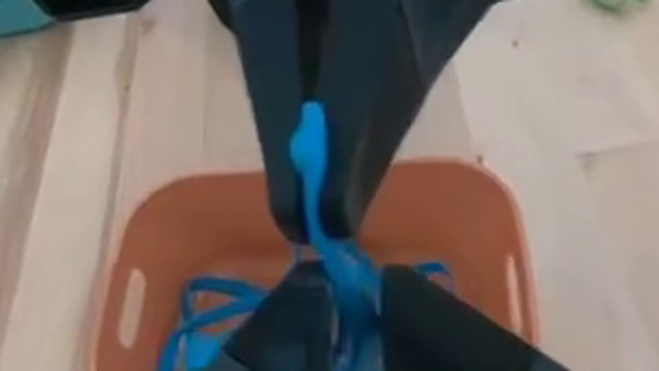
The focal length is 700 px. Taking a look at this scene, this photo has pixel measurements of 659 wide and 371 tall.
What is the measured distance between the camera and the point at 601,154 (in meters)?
0.340

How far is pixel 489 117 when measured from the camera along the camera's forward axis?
0.363 m

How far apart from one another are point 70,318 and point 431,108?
20.9 cm

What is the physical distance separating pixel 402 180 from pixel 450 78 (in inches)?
4.77

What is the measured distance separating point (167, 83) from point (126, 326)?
0.616 feet

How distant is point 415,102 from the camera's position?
118mm

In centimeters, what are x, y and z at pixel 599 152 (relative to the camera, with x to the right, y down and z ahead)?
(12.8, -1.6, 34.1)

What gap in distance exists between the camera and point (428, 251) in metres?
0.309

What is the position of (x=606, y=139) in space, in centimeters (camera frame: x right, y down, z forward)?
(13.3, -2.3, 34.5)

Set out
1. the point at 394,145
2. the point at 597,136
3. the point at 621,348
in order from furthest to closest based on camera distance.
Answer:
1. the point at 597,136
2. the point at 621,348
3. the point at 394,145

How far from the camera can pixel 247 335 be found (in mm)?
77

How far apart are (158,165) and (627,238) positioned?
0.234 meters

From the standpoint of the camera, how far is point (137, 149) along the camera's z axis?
384 millimetres

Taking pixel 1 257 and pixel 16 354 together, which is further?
pixel 1 257

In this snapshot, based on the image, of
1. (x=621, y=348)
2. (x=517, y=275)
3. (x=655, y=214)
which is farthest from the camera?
(x=655, y=214)

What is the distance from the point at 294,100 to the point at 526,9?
335mm

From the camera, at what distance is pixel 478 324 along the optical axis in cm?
8.3

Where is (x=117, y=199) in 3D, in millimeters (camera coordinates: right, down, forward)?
(-112, 7, 365)

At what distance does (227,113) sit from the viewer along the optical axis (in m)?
0.392

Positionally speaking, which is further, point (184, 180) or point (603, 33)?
point (603, 33)

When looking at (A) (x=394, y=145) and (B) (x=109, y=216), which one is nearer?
(A) (x=394, y=145)

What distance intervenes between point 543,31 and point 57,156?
283 millimetres

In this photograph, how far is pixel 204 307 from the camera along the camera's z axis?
31.3 cm
